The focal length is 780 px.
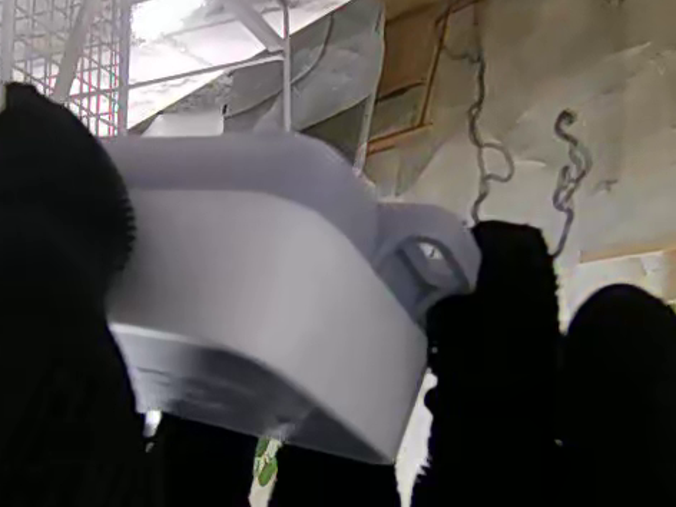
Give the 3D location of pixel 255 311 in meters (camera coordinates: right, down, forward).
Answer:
(-0.010, 0.007, 0.095)

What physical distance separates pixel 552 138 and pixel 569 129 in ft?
0.05

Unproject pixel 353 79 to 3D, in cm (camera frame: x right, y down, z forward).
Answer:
(1.6, -19.9, 93.5)

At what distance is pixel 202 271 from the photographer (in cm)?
9.8

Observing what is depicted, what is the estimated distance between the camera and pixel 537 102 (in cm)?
71.7

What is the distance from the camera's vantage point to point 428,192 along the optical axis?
30.72 inches

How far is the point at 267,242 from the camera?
0.323 feet

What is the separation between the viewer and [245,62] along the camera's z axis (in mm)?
626

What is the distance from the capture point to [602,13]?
70.4 cm

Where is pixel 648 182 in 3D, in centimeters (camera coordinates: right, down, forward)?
(23.4, -5.2, 61.0)

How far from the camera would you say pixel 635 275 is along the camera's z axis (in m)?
0.59

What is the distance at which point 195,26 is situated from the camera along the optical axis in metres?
0.58

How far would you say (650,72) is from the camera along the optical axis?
2.114 feet
